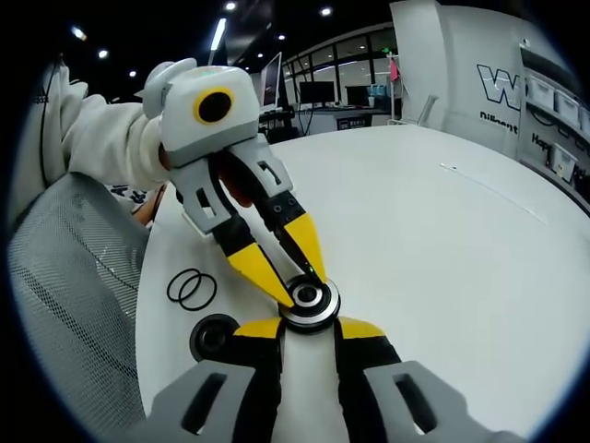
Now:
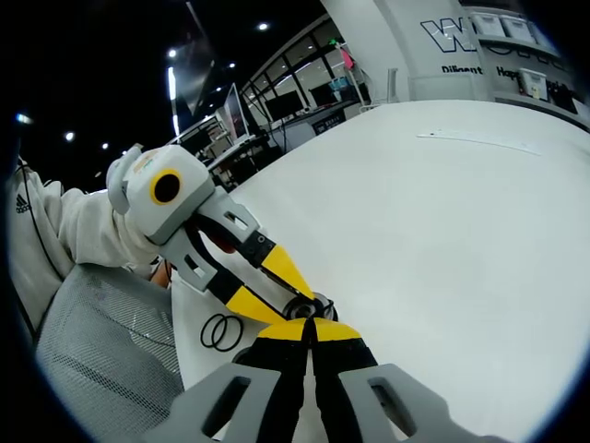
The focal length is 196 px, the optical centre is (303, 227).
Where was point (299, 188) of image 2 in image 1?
[311, 171]
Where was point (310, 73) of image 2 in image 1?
[352, 71]
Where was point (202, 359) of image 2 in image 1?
[163, 312]
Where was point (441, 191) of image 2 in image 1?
[450, 221]
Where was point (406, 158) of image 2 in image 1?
[424, 180]
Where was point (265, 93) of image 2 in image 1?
[303, 75]
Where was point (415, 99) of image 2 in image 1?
[445, 131]
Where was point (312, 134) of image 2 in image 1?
[335, 128]
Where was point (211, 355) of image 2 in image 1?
[174, 311]
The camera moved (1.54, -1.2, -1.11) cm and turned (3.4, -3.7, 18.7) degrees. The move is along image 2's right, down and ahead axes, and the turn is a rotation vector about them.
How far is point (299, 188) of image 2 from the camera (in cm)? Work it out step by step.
Match in image 1: (311, 171)
Lens distortion: small
With the camera's turn undone = (311, 171) rotated by (-3.4, 3.7, -18.7) degrees = (307, 181)
Parallax in x = 307 - 299 = 8 px, too small to triangulate
Depth by eye ≈ 36.8 cm
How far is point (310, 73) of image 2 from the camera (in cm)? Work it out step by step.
Match in image 1: (352, 71)
Lens distortion: too large to triangulate
Depth by eye ≈ 300.2 cm
